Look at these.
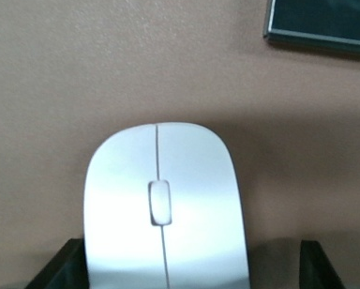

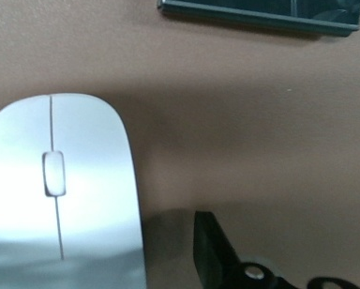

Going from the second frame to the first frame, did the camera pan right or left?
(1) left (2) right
(1)
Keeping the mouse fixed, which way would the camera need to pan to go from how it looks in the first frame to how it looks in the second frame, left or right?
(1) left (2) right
(2)
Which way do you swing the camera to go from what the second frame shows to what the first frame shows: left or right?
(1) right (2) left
(2)
